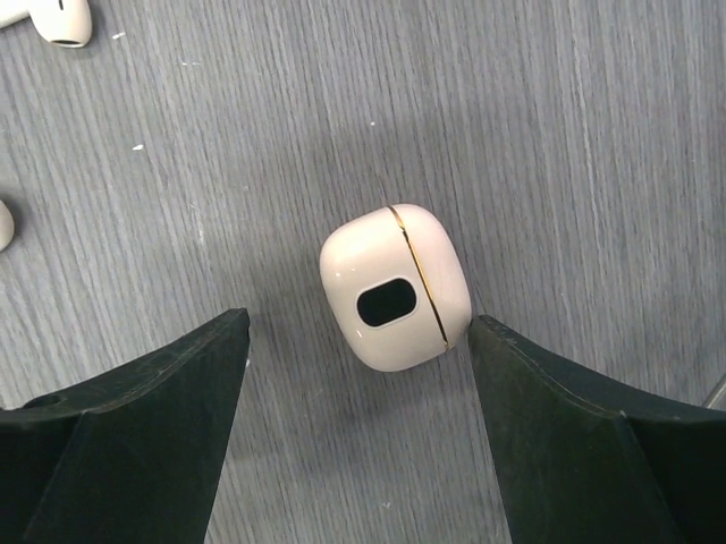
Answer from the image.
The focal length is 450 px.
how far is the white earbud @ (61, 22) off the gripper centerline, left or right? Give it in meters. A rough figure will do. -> Left by 0.08 meters
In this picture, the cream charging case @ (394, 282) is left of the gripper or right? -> Right
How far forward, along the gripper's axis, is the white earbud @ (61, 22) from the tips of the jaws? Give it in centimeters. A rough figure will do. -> 5 centimeters
